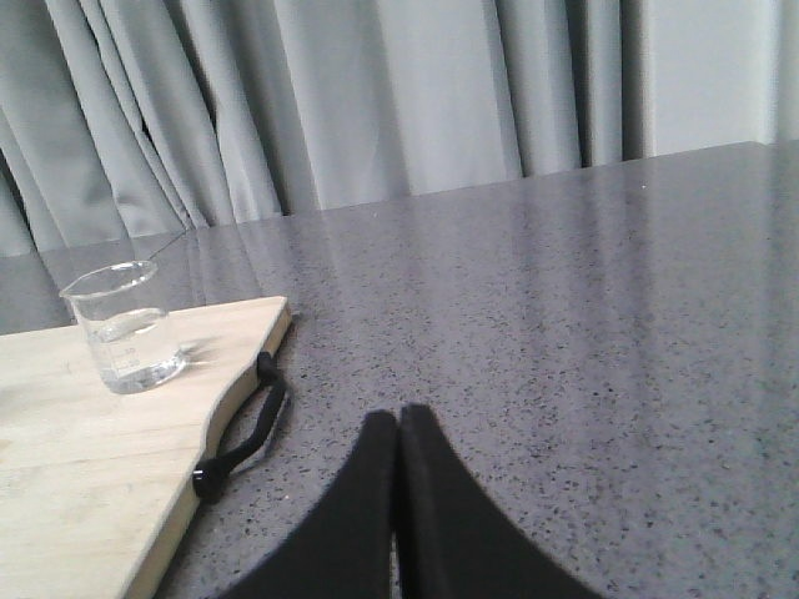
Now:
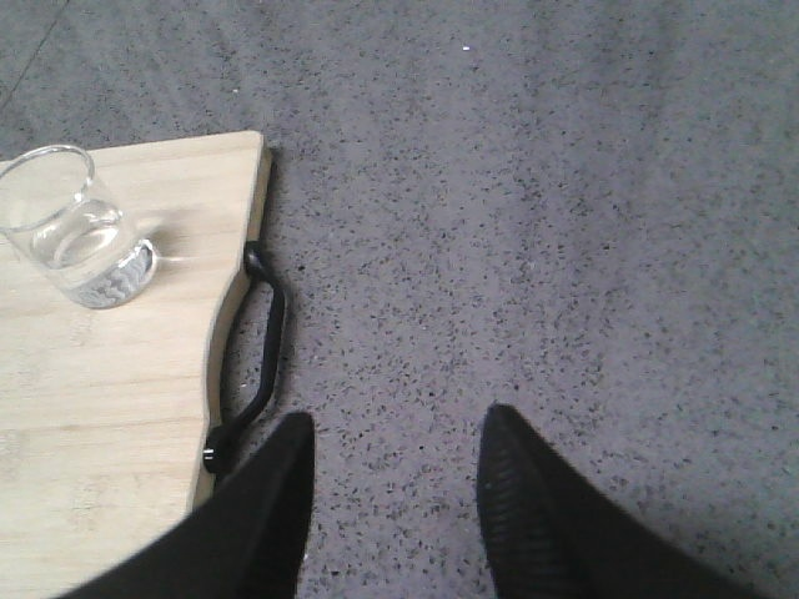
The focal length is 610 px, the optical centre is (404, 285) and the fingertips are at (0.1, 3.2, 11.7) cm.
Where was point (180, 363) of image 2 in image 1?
[187, 417]
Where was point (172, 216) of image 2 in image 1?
[204, 342]
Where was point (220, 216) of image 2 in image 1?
[242, 338]
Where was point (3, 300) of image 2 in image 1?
[51, 394]
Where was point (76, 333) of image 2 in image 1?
[104, 408]
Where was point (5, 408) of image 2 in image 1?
[27, 455]
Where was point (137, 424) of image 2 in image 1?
[139, 455]
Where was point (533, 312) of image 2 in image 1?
[498, 387]
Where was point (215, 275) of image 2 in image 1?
[230, 368]
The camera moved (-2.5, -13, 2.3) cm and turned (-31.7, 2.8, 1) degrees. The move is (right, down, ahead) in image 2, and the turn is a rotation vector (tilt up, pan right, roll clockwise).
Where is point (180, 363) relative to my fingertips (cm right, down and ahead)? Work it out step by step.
Match in image 1: (187, 417)
Lens distortion: small
Corrected for the turn = (187, 417) rotated by (31.7, -2.8, -1) degrees = (143, 73)
Disparity in y = 73 - 363 = -290 px
Pixels from centre = 73 - 285 = -212 px
Depth = (focal length × move down - pixels from centre × move ahead) / disparity = (610 × (-13) - (-212) × 2.3) / (-290) = (-7930 - (-487.6)) / (-290) = -7442.4 / (-290) = 25.7 cm
Right of the camera = (x - centre x) × depth / focal length = (180 - 404) × 25.7 / 610 = -9.4 cm
Down from the camera = (y - centre y) × depth / focal length = (363 - 285) × 25.7 / 610 = 3.3 cm
Offset = (right, down, depth) - fingertips = (-9.4, 3.3, 25.7) - (0.1, 3.2, 11.7) = (-9.5, 0.1, 14.0) cm
If I closed now, would that point be between the fingertips? no
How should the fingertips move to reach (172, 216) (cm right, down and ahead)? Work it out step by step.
Match in image 1: (204, 342)
Lens distortion: small
Corrected for the turn = (204, 342) rotated by (31.7, -2.8, -1) degrees = (143, -15)
Disparity in y = -15 - 216 = -231 px
Pixels from centre = -15 - 285 = -300 px
Depth = (focal length × move down - pixels from centre × move ahead) / disparity = (610 × (-13) - (-300) × 2.3) / (-231) = (-7930 - (-690)) / (-231) = -7240 / (-231) = 31.3 cm
Right of the camera = (x - centre x) × depth / focal length = (172 - 404) × 31.3 / 610 = -11.9 cm
Down from the camera = (y - centre y) × depth / focal length = (216 - 285) × 31.3 / 610 = -3.5 cm
Offset = (right, down, depth) - fingertips = (-11.9, -3.5, 31.3) - (0.1, 3.2, 11.7) = (-12.0, -6.7, 19.6) cm
If I closed now, would that point be between the fingertips? no
